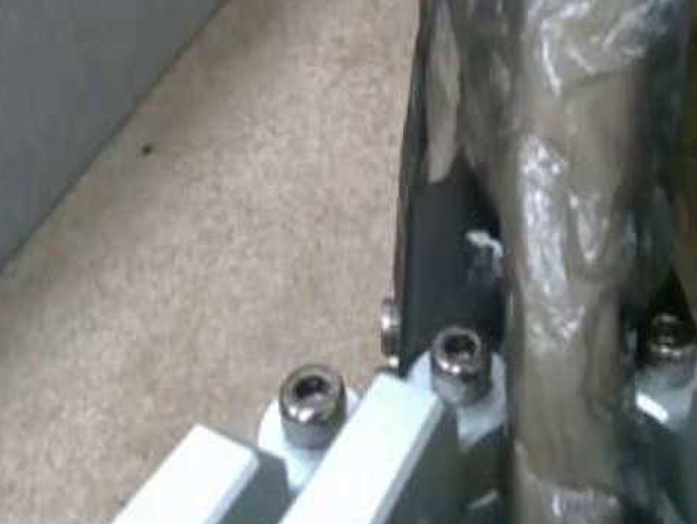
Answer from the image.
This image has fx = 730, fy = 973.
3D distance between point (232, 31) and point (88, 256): 23 cm.
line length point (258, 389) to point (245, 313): 5 cm.
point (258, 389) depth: 53 cm.
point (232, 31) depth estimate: 72 cm.
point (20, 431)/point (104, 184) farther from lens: Point (104, 184).
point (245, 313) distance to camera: 56 cm.
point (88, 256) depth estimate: 60 cm.
